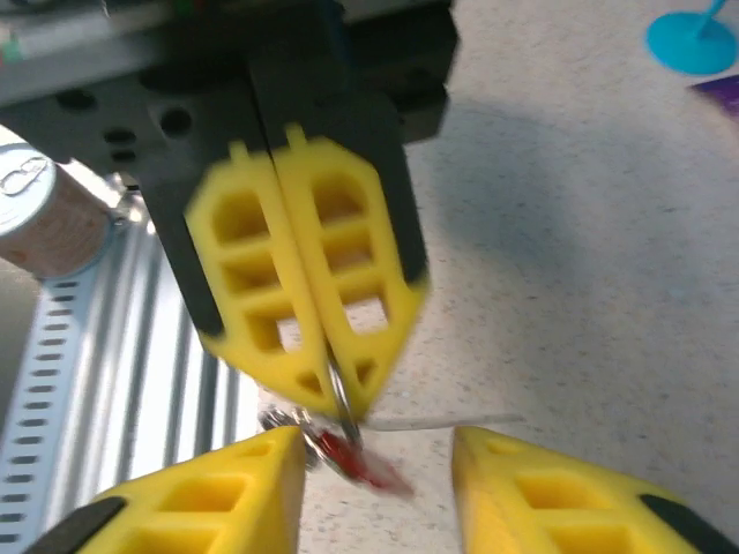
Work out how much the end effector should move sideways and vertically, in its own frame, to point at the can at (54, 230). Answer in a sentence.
It's 21.1 cm to the left and 2.8 cm down in the gripper's frame.
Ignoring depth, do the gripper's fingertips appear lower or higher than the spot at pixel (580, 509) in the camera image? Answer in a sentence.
The gripper's fingertips are higher in the camera image.
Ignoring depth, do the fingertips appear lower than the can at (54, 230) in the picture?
Yes.
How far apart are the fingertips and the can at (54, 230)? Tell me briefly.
approx 29.9 cm
